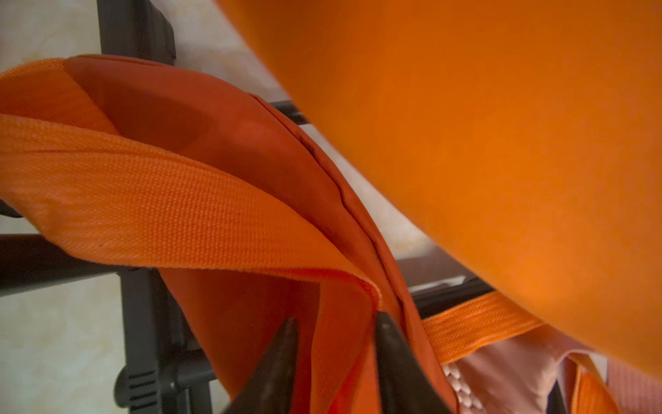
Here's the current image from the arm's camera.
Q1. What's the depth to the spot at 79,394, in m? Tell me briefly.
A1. In camera coordinates, the spot at 79,394 has a depth of 0.17 m.

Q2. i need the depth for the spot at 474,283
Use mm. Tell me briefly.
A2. The spot at 474,283 sits 187 mm from the camera.

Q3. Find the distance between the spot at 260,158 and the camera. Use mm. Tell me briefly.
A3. Measured from the camera, the spot at 260,158 is 114 mm away.

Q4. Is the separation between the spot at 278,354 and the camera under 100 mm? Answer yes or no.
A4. yes

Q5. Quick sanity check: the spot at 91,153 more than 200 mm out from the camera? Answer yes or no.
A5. no

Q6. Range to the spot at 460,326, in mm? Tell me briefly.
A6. From where the picture was taken, the spot at 460,326 is about 148 mm away.

